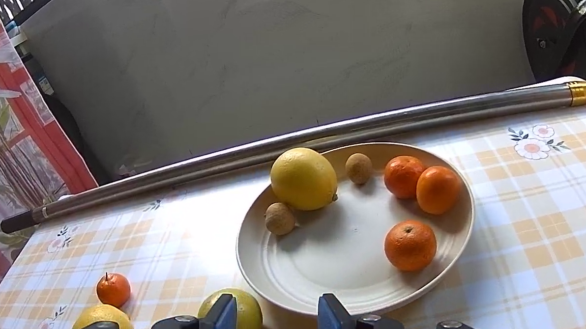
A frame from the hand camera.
The pale yellow-green round fruit @ column 302, row 177 has a width of 5.9 cm.
A string stretched from the plate @ column 335, row 254 to the black grip @ column 21, row 221 would measure 60.1 cm.
Comparing how far the black grip @ column 21, row 221 and the plate @ column 335, row 254 are from the camera, the nearer is the plate.
The image puts the pale yellow-green round fruit @ column 302, row 177 at a depth of 31.3 cm.
